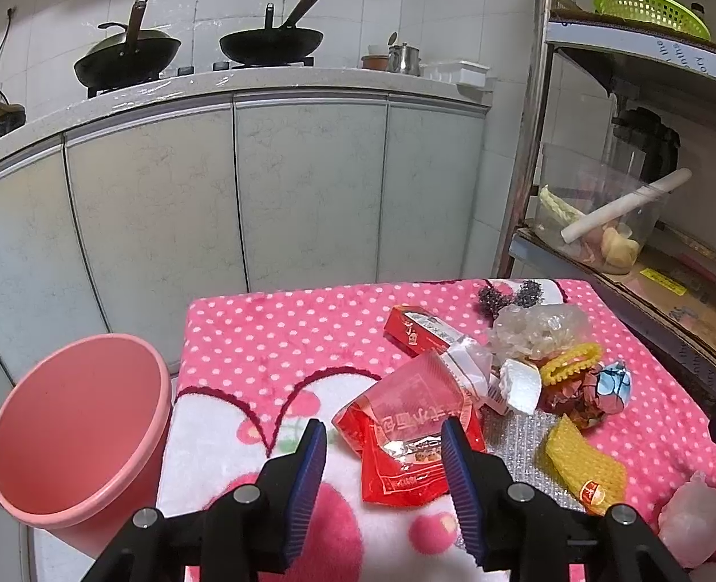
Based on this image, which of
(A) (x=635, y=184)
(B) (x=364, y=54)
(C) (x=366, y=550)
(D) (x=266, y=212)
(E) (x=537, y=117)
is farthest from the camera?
(B) (x=364, y=54)

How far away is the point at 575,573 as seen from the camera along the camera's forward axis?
0.423 feet

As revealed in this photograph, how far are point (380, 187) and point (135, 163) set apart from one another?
634 mm

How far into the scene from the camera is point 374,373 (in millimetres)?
290

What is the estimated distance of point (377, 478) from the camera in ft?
0.58

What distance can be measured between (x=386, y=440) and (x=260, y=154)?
0.73 metres

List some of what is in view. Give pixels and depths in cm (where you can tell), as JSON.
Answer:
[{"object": "pink bin", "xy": [74, 432]}, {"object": "red carton", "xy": [418, 331], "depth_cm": 29.8}, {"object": "pink polka-dot cloth", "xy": [275, 340], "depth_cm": 32.2}, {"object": "red snack packet", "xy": [406, 443], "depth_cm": 19.9}, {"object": "yellow foam net", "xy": [584, 466]}]

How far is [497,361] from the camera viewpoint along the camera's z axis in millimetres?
237

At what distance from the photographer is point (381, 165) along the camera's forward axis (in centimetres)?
92.3

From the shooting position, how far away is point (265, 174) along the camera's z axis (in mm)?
786

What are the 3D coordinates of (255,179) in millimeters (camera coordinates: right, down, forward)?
(-241, -267, 779)

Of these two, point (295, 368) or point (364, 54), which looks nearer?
point (295, 368)

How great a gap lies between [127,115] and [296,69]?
0.38 m

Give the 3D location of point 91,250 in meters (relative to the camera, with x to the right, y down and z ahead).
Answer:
(-0.611, -0.116, 0.635)

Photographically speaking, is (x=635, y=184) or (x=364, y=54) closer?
(x=635, y=184)

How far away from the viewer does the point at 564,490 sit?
0.17 metres

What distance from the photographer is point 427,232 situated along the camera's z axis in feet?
3.65

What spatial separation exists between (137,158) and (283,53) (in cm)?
52.5
